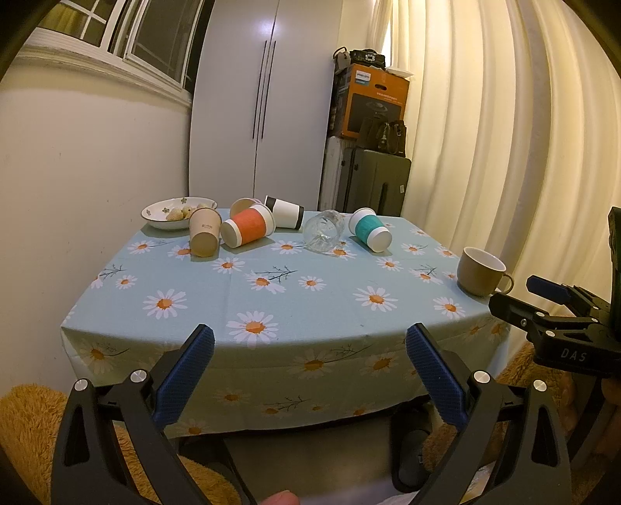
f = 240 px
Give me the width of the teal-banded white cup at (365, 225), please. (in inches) 2.4
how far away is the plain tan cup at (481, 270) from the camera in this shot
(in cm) 34.9
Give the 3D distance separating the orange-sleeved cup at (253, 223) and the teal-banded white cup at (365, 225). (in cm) 23.4
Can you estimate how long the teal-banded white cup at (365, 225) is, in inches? 4.3
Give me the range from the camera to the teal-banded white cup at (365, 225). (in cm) 50.3
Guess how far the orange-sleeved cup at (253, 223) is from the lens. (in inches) 17.3
